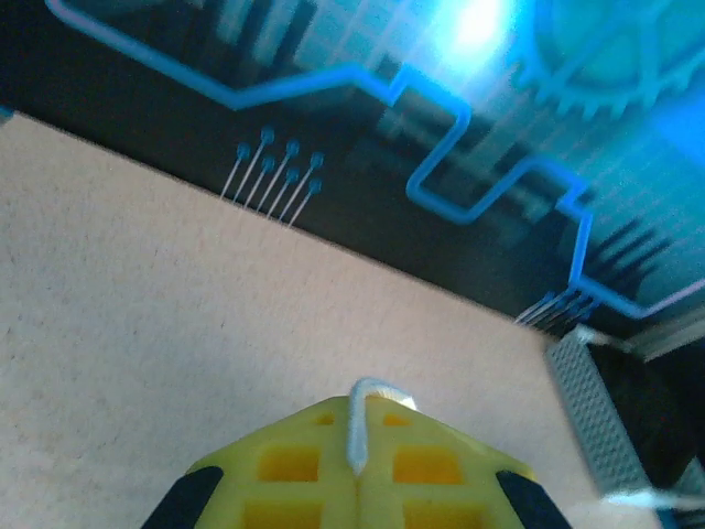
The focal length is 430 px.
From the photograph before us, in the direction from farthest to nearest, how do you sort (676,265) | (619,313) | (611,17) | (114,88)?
(619,313) > (676,265) > (114,88) > (611,17)

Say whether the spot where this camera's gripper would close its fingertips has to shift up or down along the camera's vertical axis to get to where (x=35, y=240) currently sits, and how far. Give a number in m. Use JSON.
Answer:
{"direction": "up", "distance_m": 0.058}

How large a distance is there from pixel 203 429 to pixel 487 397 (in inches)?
17.59

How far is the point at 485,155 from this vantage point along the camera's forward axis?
0.586m

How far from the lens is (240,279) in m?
0.558

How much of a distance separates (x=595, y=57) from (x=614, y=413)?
539 mm

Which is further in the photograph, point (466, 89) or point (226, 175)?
point (226, 175)

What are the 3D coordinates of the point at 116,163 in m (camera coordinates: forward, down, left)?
(0.559, -0.132, 0.310)

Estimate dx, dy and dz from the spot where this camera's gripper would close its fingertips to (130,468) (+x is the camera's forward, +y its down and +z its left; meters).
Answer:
(0.278, 0.145, 0.195)

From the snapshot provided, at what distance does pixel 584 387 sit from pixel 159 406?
0.688 m

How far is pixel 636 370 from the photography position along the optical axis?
801 mm

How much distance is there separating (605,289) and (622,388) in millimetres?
181

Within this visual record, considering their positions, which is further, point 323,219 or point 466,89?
point 323,219

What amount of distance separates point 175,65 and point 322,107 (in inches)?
6.93

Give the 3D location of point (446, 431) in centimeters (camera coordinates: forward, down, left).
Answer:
(7.5, 2.9, -1.6)

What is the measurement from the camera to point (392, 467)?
0.221ft

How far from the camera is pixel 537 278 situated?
0.769m

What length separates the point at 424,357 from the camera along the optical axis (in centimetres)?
65.7

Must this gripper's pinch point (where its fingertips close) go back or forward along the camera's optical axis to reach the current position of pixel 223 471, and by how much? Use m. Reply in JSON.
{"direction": "back", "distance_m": 0.030}

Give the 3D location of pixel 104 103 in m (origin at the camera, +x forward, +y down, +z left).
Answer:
(0.527, -0.199, 0.308)

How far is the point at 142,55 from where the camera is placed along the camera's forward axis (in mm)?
486

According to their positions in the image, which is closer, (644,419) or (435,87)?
(435,87)

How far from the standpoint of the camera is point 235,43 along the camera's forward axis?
47.8cm

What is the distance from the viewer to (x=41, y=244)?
0.444 m

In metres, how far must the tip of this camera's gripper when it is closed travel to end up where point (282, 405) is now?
0.418

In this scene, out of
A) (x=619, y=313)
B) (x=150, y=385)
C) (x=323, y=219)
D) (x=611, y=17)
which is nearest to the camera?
(x=150, y=385)

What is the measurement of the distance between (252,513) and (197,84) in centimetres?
54.4
